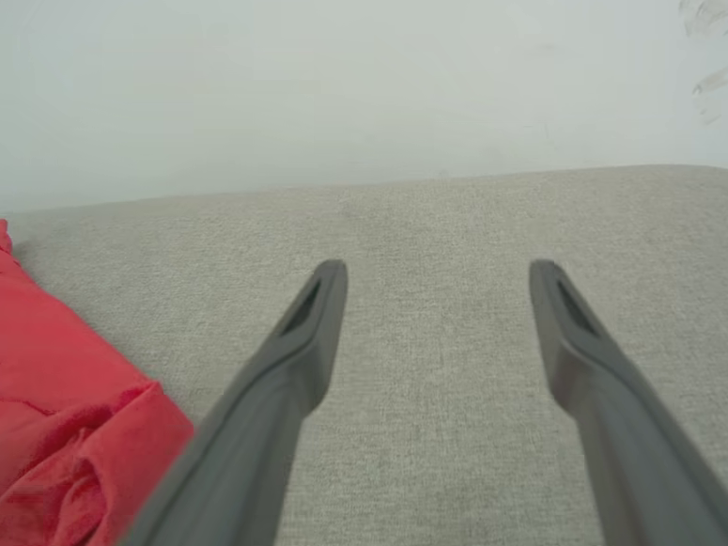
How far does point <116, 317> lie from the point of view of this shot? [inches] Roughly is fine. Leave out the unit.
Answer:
13
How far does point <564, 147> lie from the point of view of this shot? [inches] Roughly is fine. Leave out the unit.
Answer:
23
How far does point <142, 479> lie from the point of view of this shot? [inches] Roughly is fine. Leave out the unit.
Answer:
7
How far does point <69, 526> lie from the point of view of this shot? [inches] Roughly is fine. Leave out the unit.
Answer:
7
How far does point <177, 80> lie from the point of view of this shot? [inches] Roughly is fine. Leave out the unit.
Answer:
24
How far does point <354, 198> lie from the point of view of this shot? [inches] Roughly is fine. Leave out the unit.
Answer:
17
